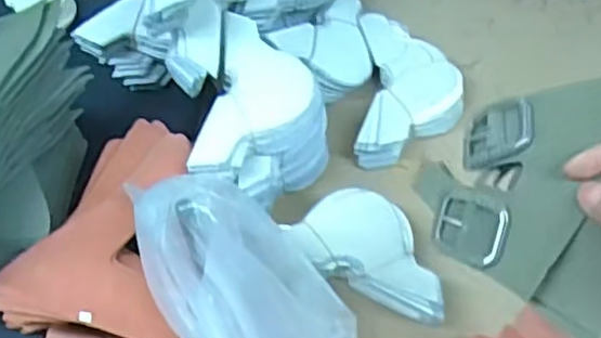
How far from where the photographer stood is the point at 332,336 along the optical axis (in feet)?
1.778

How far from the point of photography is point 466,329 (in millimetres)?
612

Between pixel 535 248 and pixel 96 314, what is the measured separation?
30.6cm

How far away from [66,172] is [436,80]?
1.198 feet

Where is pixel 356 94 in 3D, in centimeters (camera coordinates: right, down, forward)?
(5.7, -7.6, 72.7)

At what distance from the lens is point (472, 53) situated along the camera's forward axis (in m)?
0.797

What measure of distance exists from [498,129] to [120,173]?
29.5cm

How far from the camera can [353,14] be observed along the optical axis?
0.736 metres

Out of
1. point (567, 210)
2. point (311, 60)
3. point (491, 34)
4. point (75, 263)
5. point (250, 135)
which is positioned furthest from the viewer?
point (491, 34)

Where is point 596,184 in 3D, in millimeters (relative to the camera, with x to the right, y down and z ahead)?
(165, 9, 403)

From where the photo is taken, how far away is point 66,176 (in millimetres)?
631

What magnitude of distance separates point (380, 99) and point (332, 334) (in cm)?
25.2

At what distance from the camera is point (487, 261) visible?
424mm

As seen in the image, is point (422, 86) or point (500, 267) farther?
point (422, 86)

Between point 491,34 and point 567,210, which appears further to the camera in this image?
point 491,34

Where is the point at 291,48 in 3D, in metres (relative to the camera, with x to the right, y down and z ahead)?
(-0.009, -0.114, 0.669)

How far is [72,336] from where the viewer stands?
1.829 ft

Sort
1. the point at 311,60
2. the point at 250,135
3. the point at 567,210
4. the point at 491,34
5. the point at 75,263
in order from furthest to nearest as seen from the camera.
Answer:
the point at 491,34
the point at 311,60
the point at 250,135
the point at 75,263
the point at 567,210

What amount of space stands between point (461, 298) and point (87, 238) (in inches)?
12.84

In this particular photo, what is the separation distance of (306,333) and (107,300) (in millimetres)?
149

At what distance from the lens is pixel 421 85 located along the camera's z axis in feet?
2.291

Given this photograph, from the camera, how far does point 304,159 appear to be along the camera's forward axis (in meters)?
0.662

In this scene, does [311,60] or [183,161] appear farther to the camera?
[311,60]
